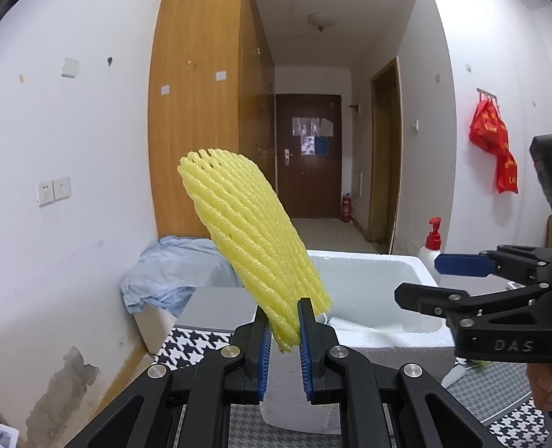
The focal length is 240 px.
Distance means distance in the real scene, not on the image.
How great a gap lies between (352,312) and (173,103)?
4.755 ft

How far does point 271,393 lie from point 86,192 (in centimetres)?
109.6

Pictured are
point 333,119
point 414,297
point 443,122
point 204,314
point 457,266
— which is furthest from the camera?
point 333,119

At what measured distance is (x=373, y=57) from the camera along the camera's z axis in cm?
218.7

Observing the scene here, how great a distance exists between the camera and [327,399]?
2.43 inches

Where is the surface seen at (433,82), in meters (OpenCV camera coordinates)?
(1.053, -1.001, 1.173)

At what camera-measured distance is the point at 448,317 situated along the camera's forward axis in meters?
0.099

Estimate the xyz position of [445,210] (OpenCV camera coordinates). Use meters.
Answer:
(1.062, -0.106, 1.249)

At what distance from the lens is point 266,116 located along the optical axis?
255.0 cm

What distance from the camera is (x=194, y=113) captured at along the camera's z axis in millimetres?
1241

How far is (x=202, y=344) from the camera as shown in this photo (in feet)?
1.159

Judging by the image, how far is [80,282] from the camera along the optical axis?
0.755 m

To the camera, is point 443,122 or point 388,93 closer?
point 443,122

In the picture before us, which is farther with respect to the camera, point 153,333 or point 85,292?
point 153,333

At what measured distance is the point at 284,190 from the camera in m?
3.884

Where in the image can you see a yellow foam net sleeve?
[254, 241]

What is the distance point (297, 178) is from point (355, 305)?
3.618 m

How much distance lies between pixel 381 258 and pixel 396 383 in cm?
24.5
